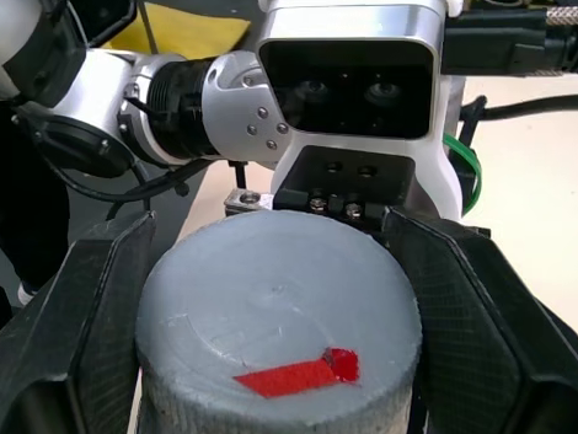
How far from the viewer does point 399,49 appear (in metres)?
0.106

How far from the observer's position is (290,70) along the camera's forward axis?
12.4 cm

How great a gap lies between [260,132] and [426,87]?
0.145 m

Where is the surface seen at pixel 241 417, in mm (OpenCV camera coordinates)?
(-6, 27, 65)

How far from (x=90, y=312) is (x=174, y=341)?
0.016 metres

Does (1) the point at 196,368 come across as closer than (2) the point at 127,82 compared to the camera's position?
Yes

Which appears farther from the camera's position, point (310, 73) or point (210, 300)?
point (310, 73)

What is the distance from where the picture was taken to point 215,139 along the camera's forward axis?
0.262 meters

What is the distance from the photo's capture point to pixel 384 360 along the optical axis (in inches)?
2.87

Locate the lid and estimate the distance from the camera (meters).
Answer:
(277, 352), 0.072 meters

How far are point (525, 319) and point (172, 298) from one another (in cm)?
5.2

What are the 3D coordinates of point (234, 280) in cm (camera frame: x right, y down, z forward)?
(-1.0, 1.1, 8.4)

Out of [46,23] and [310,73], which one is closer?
[310,73]

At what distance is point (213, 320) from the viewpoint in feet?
0.253

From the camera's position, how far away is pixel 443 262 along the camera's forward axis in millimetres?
80

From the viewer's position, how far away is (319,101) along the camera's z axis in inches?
5.35

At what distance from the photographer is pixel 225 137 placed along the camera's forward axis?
25.9 cm
